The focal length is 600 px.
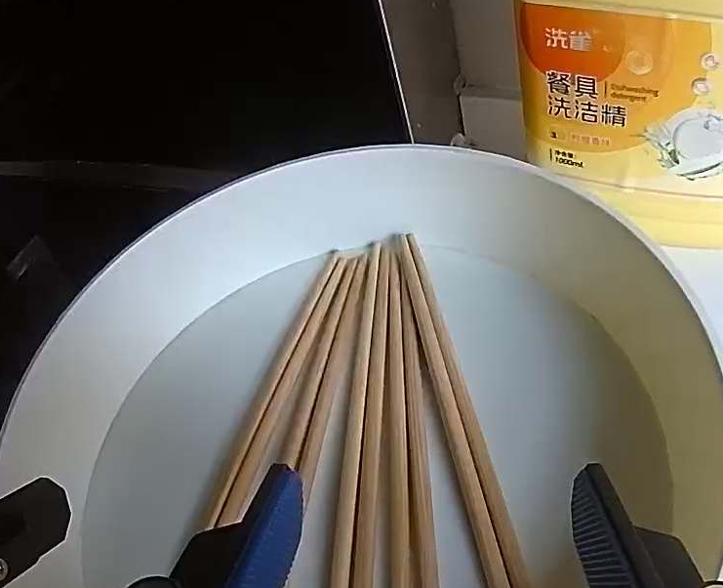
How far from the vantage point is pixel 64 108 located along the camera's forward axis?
18.68 inches

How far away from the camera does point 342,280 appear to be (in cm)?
30.3

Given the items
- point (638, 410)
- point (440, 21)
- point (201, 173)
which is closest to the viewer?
point (638, 410)

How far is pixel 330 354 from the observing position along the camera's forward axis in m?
0.28

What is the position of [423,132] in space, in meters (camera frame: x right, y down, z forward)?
(0.036, -0.097, 0.351)

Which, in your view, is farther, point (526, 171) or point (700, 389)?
point (526, 171)

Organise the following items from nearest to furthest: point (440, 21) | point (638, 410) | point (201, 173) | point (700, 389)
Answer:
point (700, 389), point (638, 410), point (440, 21), point (201, 173)

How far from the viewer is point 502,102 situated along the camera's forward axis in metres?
0.37

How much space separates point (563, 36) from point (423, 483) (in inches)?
7.72

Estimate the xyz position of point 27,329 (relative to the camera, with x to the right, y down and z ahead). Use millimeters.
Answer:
(-198, 17, 316)

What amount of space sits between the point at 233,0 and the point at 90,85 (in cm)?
19.0

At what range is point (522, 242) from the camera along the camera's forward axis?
0.27 meters

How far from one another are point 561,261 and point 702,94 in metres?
0.10

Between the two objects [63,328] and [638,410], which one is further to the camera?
[63,328]

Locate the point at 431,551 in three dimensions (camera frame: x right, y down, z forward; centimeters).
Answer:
(2.4, 9.3, 20.4)

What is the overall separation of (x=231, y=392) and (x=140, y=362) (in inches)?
2.34

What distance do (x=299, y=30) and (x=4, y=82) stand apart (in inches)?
14.94

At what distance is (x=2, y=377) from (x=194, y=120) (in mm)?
219

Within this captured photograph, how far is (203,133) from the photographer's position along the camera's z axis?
0.41 metres

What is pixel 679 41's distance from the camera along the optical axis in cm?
20.8

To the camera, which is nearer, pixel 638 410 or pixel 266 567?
pixel 266 567

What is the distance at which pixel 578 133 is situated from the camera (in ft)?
0.88

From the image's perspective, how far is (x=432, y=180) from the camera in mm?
279
